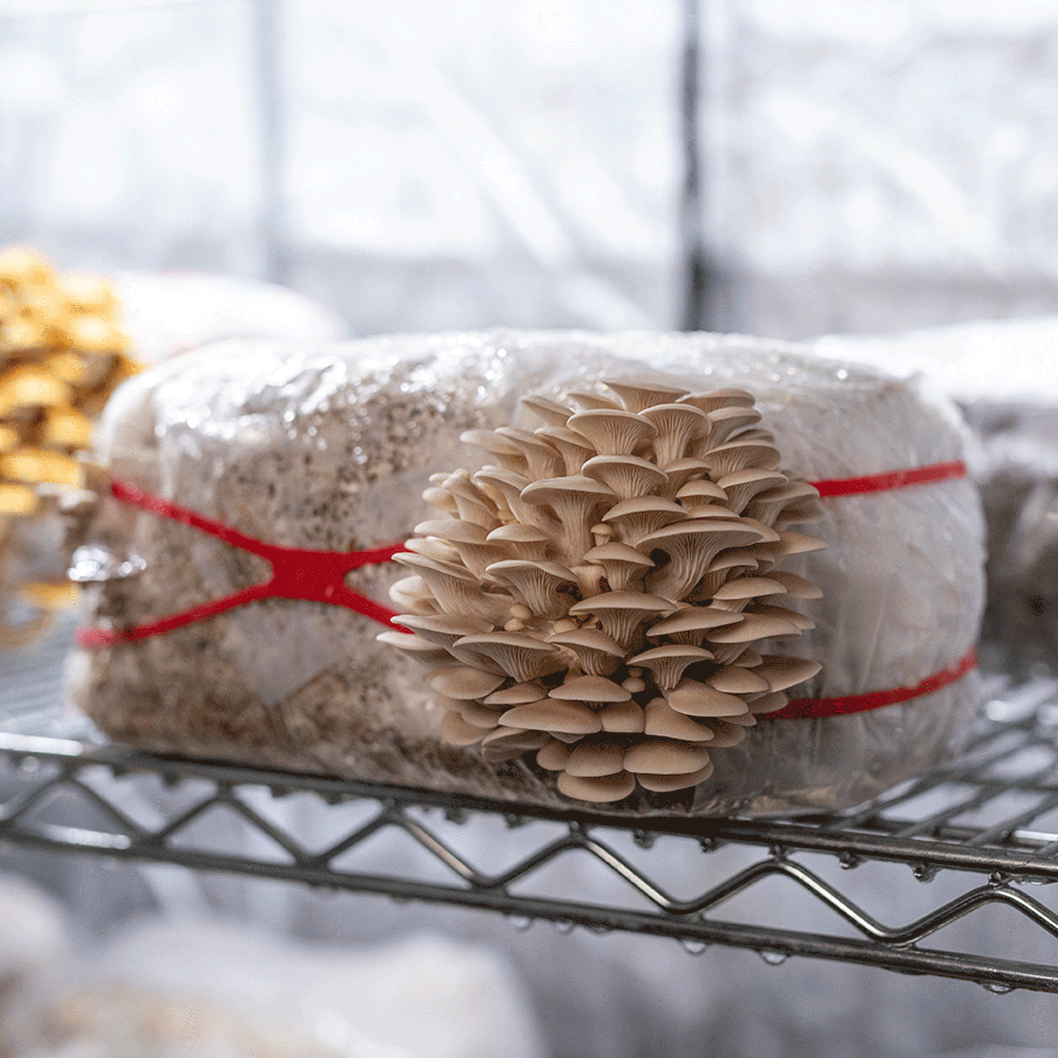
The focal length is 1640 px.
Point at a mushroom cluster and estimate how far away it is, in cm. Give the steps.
Position in the image: (611, 586)
Opposite edges: (461, 745), (760, 415)
Size in pixels = sqrt((760 - 461)^2 + (745 - 415)^2) = 445 px
Physical size: about 16.6 cm
Depth = focal length * physical size / size in pixels = 1640 * 16.6 / 445 = 61.2 cm
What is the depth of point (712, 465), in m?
0.612
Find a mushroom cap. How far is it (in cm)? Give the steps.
Position in the image: (510, 654)
Opposite edges: (453, 643), (560, 664)
Size in pixels = sqrt((560 - 453)^2 + (664 - 643)^2) = 109 px
Physical size: about 4.1 cm
Depth = focal length * physical size / size in pixels = 1640 * 4.1 / 109 = 61.7 cm
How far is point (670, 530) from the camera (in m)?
0.591
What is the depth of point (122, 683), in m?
0.798
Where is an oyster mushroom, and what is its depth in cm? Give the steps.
Position in the image: (691, 551)
Opposite edges: (645, 581), (744, 523)
Size in pixels = sqrt((744 - 645)^2 + (581 - 523)^2) = 115 px
Physical size: about 4.2 cm
Depth = focal length * physical size / size in pixels = 1640 * 4.2 / 115 = 59.9 cm
